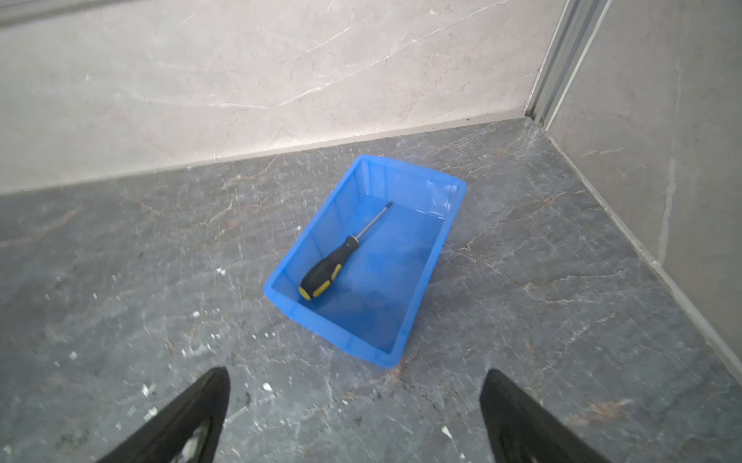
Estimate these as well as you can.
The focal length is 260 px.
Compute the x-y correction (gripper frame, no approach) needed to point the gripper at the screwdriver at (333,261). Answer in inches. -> To line the gripper up with the screwdriver at (333,261) in its own frame, it should move 1.0 inches to the left and 2.8 inches down.
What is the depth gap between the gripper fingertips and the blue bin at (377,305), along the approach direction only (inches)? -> Estimated 5.9 inches.
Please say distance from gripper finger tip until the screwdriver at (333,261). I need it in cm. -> The fingertips are 19.5 centimetres from the screwdriver at (333,261).
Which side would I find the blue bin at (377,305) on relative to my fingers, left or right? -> For the blue bin at (377,305), it's right.
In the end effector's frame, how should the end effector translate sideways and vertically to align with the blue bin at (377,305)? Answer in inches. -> The alignment correction needed for the blue bin at (377,305) in the gripper's frame is 0.9 inches to the right and 4.0 inches down.
